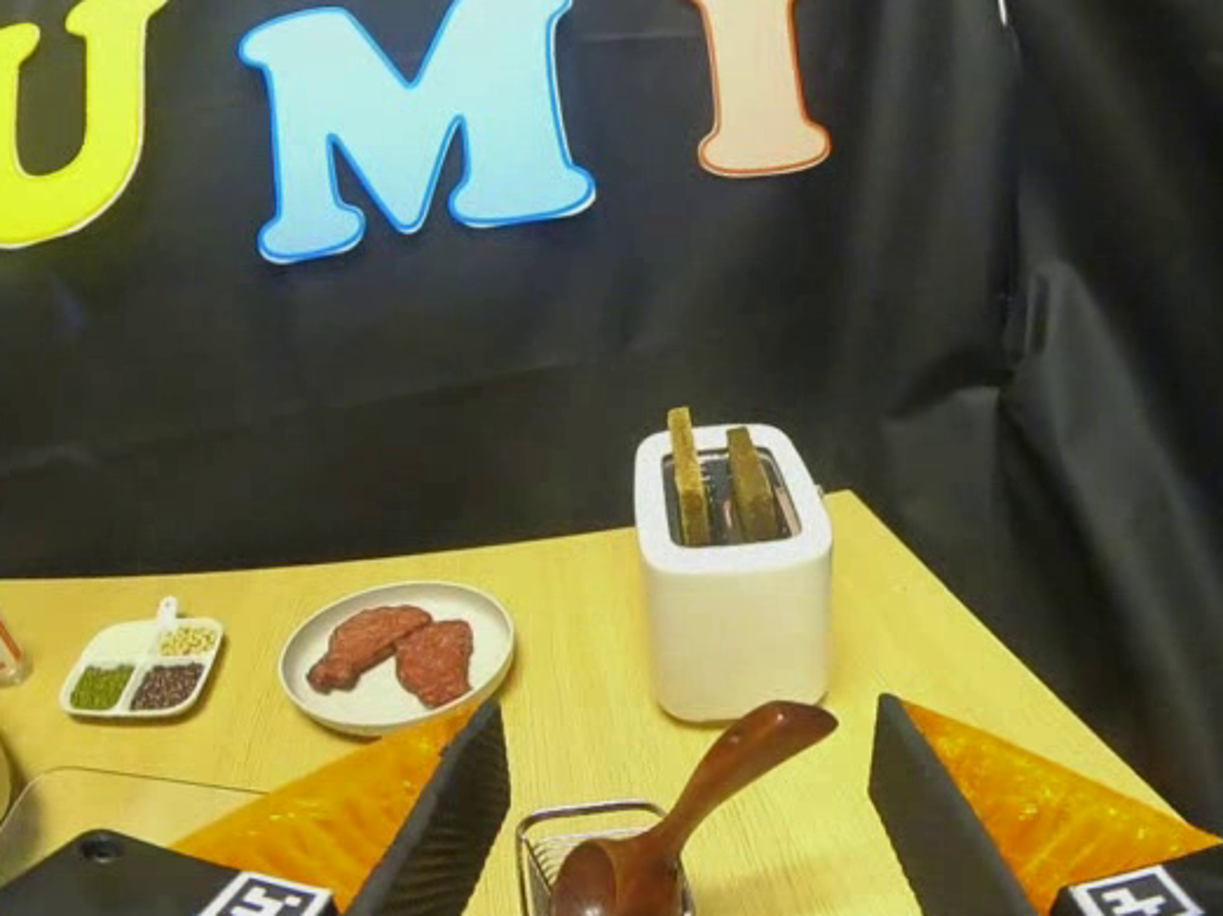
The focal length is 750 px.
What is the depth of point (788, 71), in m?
0.801
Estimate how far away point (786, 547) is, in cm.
43.5
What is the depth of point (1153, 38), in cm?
61.7
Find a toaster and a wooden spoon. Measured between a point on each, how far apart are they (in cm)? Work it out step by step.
Toaster: pixel (734, 577), depth ≈ 42.8 cm
Wooden spoon: pixel (746, 762), depth ≈ 25.0 cm
Offset across the image ≈ 3.8 cm
Depth offset = 42.8 − 25.0 = 17.8 cm
Distance = √(offset across the image² + depth offset²) = √(3.8² + 17.8²) = 18.2 cm
